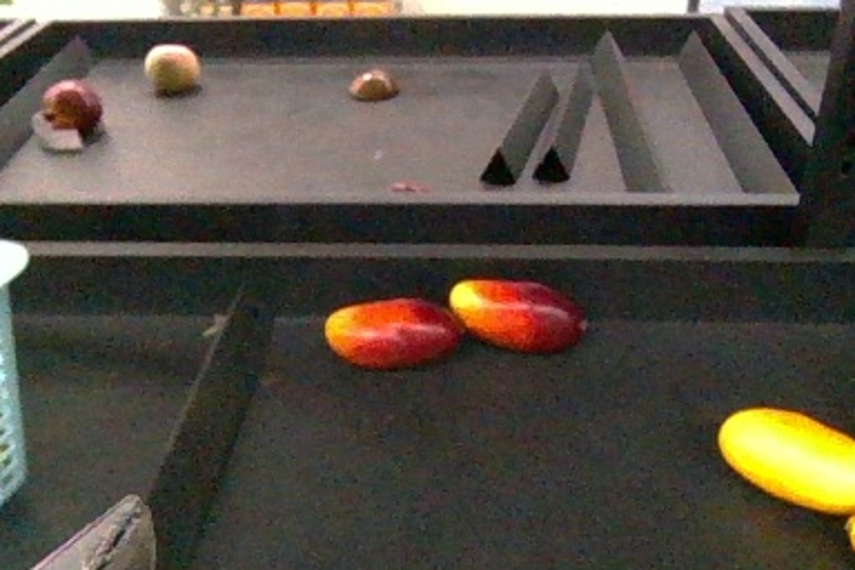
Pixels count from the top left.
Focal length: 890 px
- greater camera distance (the yellow fruit at x=791, y=455, the mango at x=395, y=332): the mango
- width across the mango at x=395, y=332: 0.064 m
- real length of the mango at x=395, y=332: 0.123 m
- point-to-point distance the yellow fruit at x=791, y=455–the mango at x=395, y=332: 0.343 m
